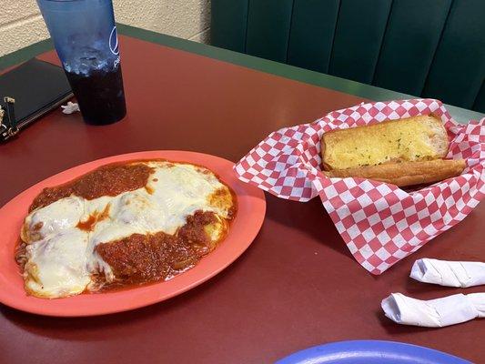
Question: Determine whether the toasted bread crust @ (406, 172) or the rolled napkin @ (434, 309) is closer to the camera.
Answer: The rolled napkin is the nearer one.

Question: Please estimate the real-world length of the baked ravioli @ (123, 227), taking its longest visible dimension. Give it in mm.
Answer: Around 228 mm long.

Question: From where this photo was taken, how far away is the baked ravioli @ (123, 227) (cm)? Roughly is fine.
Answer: Roughly 61 cm from the viewpoint.

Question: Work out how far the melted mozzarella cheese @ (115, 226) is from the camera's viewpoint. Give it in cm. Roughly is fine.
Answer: I'd say 61 cm.

